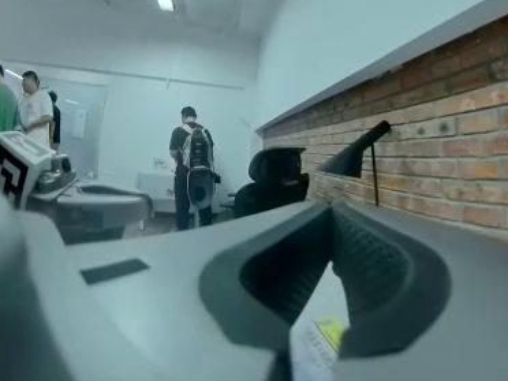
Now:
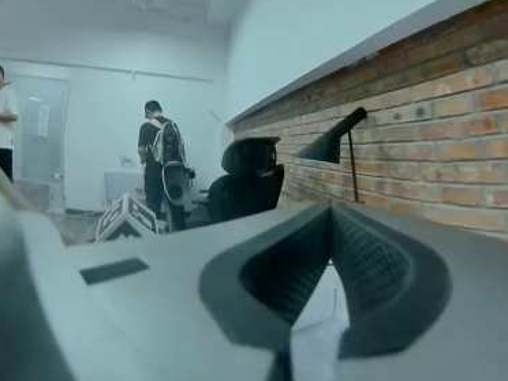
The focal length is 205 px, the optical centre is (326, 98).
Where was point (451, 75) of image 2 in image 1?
[476, 90]
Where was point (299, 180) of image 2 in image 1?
[324, 190]
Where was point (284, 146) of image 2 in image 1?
[310, 155]
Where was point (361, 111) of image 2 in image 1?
[385, 124]
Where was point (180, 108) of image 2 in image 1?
[213, 114]
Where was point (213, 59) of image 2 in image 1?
[245, 68]
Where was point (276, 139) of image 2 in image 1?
[302, 149]
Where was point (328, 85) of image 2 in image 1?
[353, 97]
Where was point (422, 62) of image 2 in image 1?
[446, 76]
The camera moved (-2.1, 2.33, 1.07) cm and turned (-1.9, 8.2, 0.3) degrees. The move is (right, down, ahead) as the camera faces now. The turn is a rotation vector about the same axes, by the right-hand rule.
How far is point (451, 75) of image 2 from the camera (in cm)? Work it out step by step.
Same point in image 1: (476, 90)
Lens distortion: too large to triangulate
Depth ≈ 51.7 cm
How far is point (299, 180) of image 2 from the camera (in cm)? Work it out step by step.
Same point in image 1: (324, 190)
Lens distortion: small
With the camera's turn undone = (324, 190) rotated by (1.9, -8.2, -0.3) degrees = (295, 183)
Parallax in x = 295 - 299 = -4 px, too small to triangulate
Depth ≈ 115.9 cm
